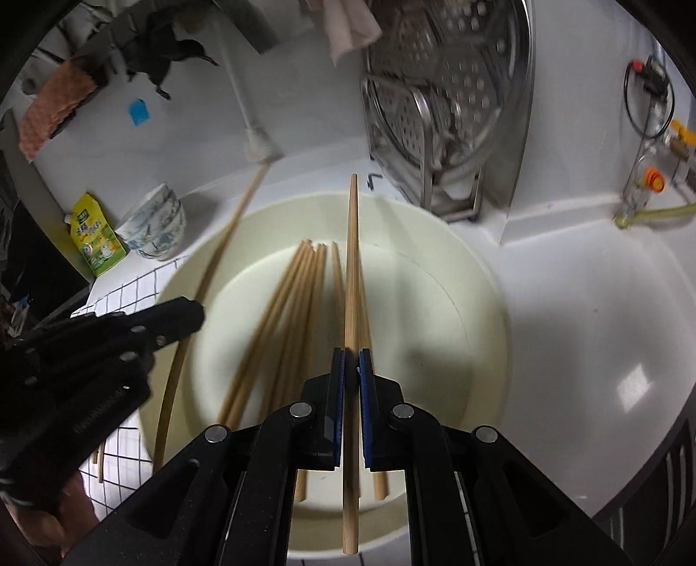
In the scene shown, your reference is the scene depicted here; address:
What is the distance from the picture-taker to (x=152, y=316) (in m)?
0.109

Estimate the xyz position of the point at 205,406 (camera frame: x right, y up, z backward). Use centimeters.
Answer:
(-13.0, -9.9, -20.1)

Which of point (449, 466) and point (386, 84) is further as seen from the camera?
point (386, 84)

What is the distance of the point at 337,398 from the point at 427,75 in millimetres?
284

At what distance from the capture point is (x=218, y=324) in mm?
250

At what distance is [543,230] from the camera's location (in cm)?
27.5

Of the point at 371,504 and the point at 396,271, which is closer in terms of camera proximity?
the point at 371,504

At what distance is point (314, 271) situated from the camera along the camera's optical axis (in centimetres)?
26.2

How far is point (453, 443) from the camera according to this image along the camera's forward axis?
0.224 feet

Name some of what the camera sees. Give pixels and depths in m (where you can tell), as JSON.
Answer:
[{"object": "worktop", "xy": [587, 305]}, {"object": "bowl", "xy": [251, 298], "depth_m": 0.261}]

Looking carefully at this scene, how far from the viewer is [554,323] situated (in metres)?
0.215

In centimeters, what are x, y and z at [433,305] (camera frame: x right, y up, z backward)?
(7.3, -0.8, -22.5)

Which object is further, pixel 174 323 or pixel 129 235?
pixel 129 235

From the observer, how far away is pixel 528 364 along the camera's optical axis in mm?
199

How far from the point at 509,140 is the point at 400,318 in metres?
0.218

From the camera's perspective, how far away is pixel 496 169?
0.246m

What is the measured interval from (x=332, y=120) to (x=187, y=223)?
0.320m

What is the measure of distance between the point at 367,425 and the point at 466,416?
126 millimetres
